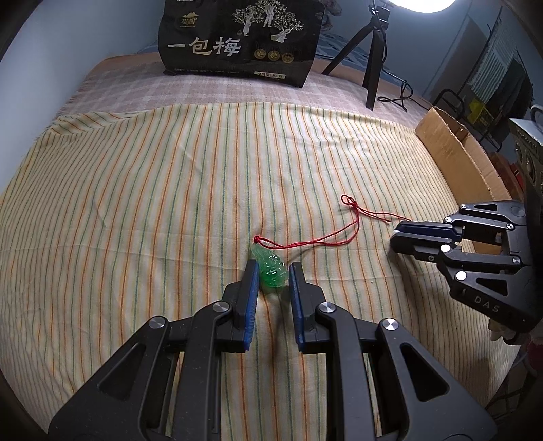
[INFO] the green carved pendant near (272, 271)–the surface at (427, 96) distance: 2.535m
[INFO] front-most of the tripod near (373, 61), the striped cloth near (170, 204): the striped cloth
[INFO] the surface at (427, 96) camera depth: 1.513m
[INFO] farther from lens, the surface at (217, 171) or the black snack bag near (238, 37): the black snack bag near (238, 37)
[INFO] depth of the green carved pendant near (272, 271): 0.122m
[INFO] depth at the surface at (320, 300): 0.088m
[INFO] Distance (the tripod near (373, 61), the black snack bag near (238, 37)): 0.227m
[INFO] nearer item, the surface at (258, 154) vs the surface at (403, 236): the surface at (403, 236)
